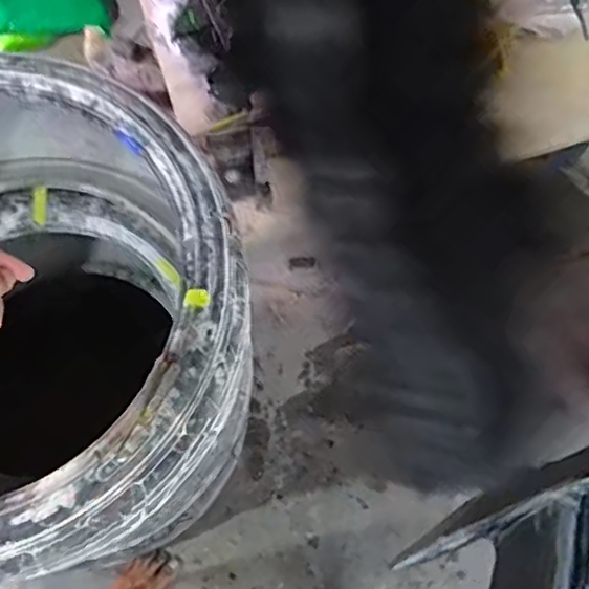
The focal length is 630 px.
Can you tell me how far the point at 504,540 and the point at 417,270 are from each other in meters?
1.043

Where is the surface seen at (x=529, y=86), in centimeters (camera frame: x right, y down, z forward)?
(44.2, -39.0, 124.0)

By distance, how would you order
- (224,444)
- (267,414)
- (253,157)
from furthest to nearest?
(267,414)
(253,157)
(224,444)

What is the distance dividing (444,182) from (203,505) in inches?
37.35

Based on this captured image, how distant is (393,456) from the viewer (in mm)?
1368

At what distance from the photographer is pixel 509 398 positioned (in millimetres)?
1410

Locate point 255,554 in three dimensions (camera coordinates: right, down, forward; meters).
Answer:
(-0.080, 0.528, 1.247)

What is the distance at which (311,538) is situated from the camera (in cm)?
127.3

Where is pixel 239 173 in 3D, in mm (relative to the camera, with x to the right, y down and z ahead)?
(-102, -220, 1169)

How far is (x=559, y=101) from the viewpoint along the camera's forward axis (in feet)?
4.061

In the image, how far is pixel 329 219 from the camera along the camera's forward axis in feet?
5.265

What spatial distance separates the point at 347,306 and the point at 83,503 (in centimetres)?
102.9

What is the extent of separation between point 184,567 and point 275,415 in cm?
36.4

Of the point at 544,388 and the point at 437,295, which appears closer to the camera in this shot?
the point at 544,388

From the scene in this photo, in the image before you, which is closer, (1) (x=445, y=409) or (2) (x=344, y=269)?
(1) (x=445, y=409)

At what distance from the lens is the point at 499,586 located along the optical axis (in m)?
0.557

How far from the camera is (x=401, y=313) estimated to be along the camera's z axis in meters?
1.557

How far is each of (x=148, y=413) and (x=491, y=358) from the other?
103.7 cm

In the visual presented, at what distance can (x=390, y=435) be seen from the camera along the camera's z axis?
1.392 meters

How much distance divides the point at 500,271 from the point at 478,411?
0.341m

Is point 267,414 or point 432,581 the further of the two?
point 267,414

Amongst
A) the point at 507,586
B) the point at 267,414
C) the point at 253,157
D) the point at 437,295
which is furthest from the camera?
the point at 437,295

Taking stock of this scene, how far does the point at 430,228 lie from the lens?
5.180 ft
